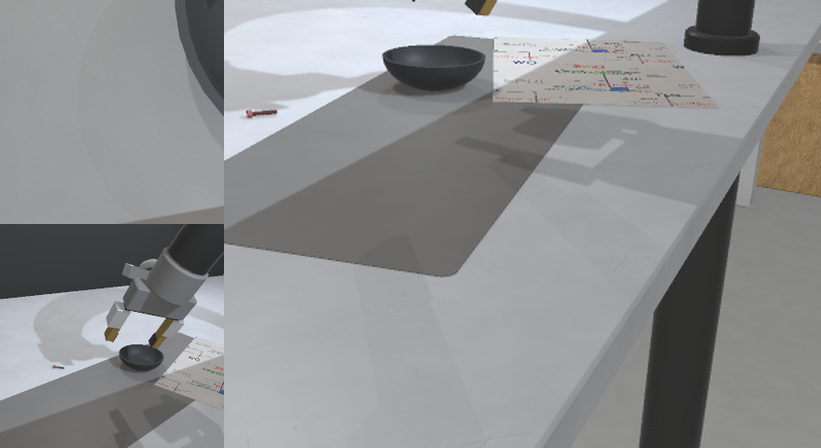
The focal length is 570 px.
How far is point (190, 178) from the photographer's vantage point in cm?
19.7

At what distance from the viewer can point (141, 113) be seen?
7.78 inches

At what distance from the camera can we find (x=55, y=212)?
211 millimetres

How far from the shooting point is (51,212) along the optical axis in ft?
0.69

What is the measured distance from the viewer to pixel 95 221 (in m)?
0.21

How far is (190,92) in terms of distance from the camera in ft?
0.63
